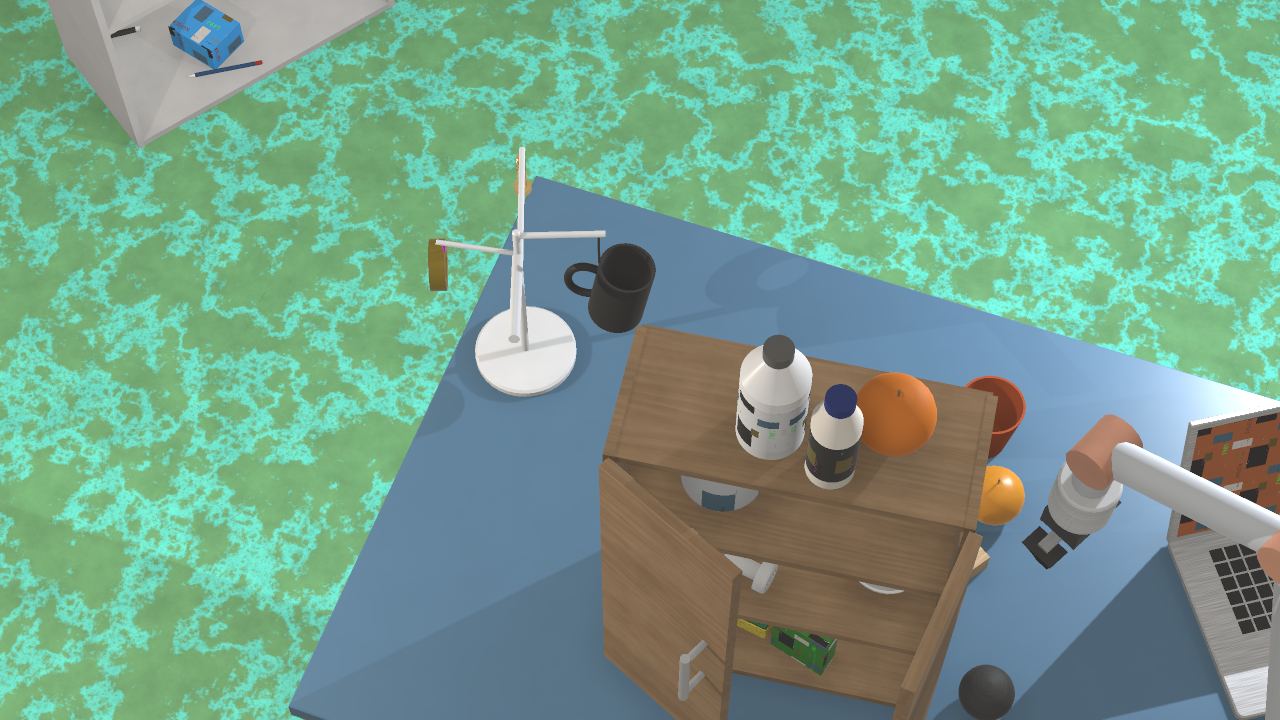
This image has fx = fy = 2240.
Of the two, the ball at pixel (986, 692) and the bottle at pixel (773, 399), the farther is the ball.
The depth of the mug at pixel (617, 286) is 9.0 feet.
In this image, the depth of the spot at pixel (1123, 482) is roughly 7.4 feet.
